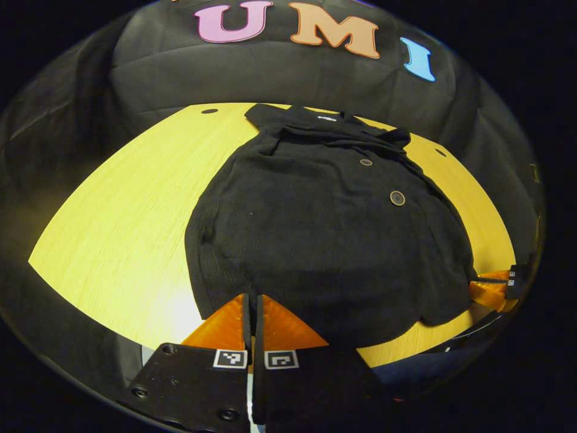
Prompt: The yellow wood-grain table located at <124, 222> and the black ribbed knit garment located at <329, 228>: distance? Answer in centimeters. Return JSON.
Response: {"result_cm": 22.5}

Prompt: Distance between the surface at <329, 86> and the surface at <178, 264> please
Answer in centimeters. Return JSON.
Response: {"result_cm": 75.7}

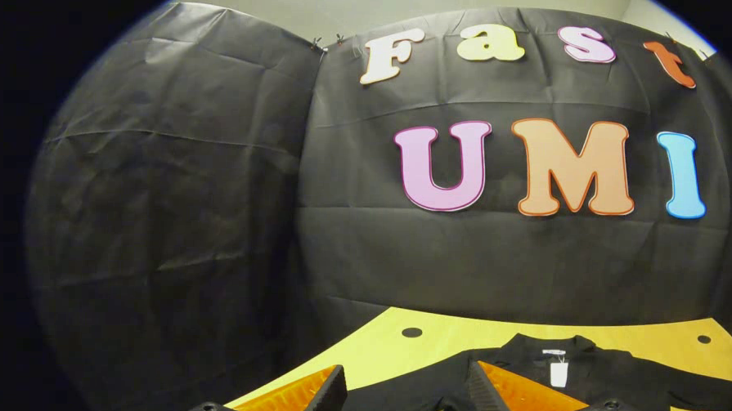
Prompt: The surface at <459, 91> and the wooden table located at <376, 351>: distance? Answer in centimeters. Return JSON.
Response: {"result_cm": 86.9}

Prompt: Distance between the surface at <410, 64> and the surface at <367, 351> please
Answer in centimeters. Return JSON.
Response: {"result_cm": 104.4}

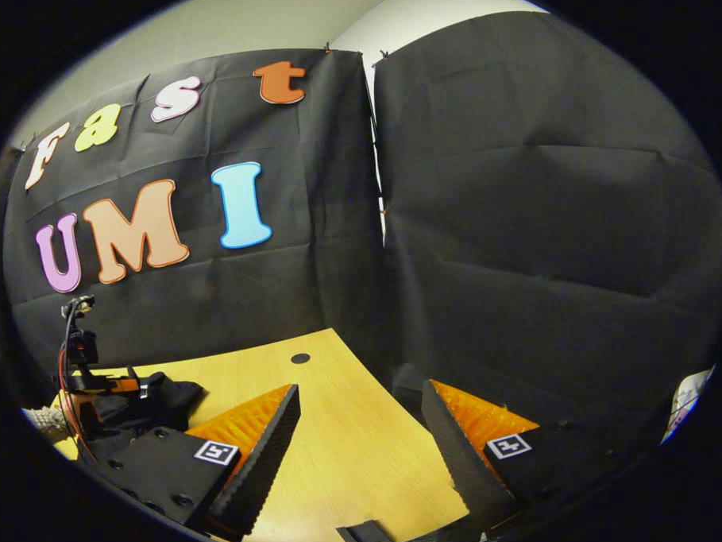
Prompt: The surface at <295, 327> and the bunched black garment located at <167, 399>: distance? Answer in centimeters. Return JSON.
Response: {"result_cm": 51.5}

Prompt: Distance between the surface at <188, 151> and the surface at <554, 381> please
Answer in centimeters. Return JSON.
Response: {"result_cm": 135.1}

